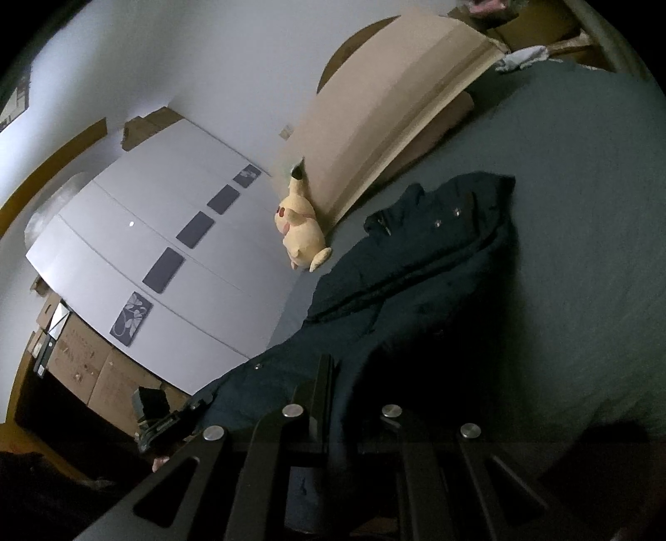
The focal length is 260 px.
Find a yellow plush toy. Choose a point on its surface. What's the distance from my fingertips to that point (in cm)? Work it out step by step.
Where the fingertips would meet: pixel (338, 365), depth ≈ 12.9 cm
Yellow plush toy: pixel (304, 241), depth ≈ 90.5 cm
Forward = object depth − fingertip depth = 90.5 − 12.9 = 77.6 cm
Right of the fingertips ≈ -11.7 cm
Down from the fingertips ≈ -22.6 cm
Distance = √(forward² + right² + down²) = √(77.6² + (-11.7)² + (-22.6)²) = 81.7 cm
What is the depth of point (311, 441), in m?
0.073
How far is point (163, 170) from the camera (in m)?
1.574
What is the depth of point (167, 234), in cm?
149.0
